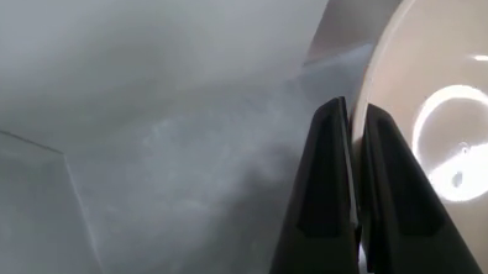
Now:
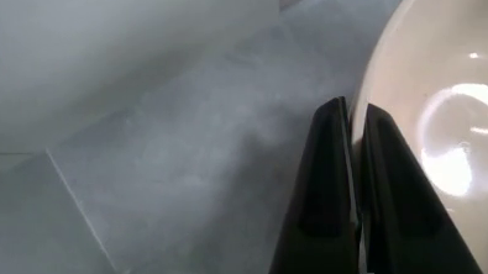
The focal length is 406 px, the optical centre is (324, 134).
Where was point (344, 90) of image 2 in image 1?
hidden
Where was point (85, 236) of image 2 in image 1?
[85, 242]
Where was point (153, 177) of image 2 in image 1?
[159, 195]
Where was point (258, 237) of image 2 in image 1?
[246, 265]
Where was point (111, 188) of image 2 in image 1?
[118, 200]
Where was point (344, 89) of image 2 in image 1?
hidden
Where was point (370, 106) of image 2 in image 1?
on the gripper
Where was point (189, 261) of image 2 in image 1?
out of view
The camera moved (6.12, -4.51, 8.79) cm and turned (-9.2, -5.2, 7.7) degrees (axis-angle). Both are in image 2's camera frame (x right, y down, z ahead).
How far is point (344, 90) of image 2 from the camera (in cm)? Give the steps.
Match in image 1: hidden, so can't triangulate
Depth ≈ 70.0 cm
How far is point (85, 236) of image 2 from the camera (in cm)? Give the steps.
Match in image 1: (85, 242)
Lens distortion: small
Corrected for the turn = (85, 242) rotated by (9.2, 5.2, -7.7) degrees = (150, 197)
Parallax in x = 150 - 85 = 65 px
Pixels from centre = 150 - 324 = -174 px
Depth = (focal length * move right - pixels from centre * move ahead) / parallax = (406 * 6.12 - (-174) * 8.79) / 65 = (2484.72 - (-1529.46)) / 65 = 4014.18 / 65 = 61.8 cm
